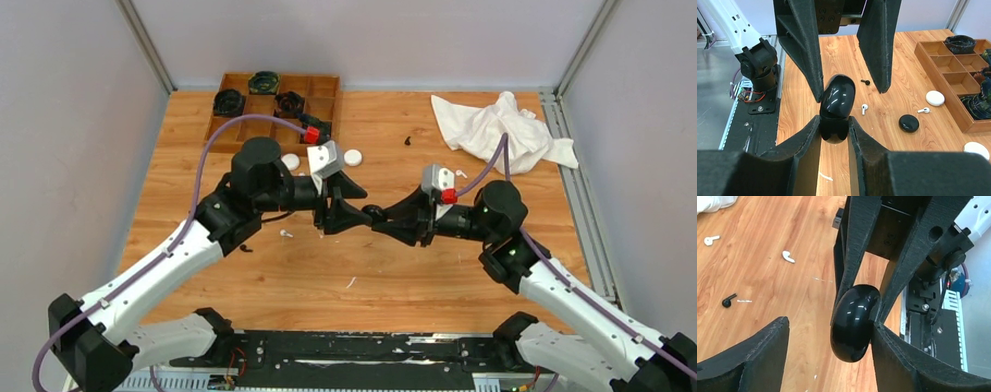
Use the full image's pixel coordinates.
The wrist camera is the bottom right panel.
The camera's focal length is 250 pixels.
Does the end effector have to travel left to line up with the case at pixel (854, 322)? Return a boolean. False
